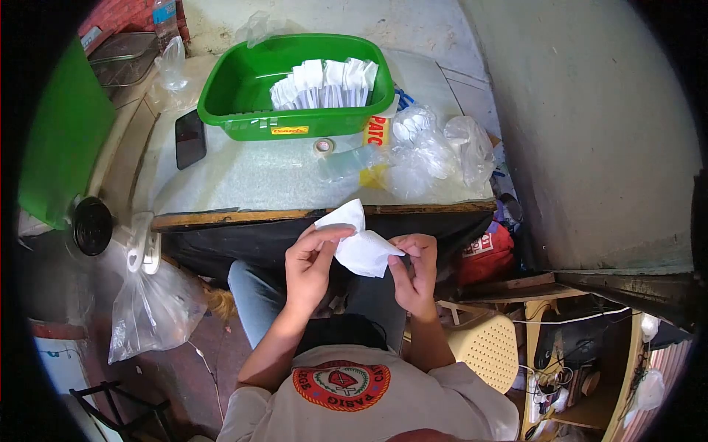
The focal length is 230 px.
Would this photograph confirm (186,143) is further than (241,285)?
No

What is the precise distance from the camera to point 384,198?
444mm

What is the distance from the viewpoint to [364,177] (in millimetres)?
448

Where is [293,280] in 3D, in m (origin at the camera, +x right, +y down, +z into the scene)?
(-0.090, 0.069, 0.273)

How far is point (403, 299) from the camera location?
0.920ft

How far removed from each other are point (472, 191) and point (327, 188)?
1.082 ft

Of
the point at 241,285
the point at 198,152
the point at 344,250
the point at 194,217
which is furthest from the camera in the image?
the point at 241,285

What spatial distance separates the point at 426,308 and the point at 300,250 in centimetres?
19.1

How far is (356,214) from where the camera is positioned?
287 millimetres

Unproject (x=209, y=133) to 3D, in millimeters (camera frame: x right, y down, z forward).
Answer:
(-368, -222, 412)

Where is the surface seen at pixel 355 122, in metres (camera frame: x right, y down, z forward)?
(-0.017, -0.221, 0.444)

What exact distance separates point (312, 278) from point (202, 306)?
60.9cm

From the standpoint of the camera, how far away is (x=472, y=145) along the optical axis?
466 mm

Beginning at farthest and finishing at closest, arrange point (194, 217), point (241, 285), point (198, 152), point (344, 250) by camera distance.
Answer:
point (241, 285)
point (198, 152)
point (194, 217)
point (344, 250)

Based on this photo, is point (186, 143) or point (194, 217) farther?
point (186, 143)

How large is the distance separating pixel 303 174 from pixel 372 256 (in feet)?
0.785

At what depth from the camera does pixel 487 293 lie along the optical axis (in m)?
1.039

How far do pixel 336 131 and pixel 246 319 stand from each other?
54.3 cm

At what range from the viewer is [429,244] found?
0.269m

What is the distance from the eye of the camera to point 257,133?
1.249 ft

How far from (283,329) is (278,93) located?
46.8 cm

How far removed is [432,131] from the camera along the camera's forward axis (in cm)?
47.6
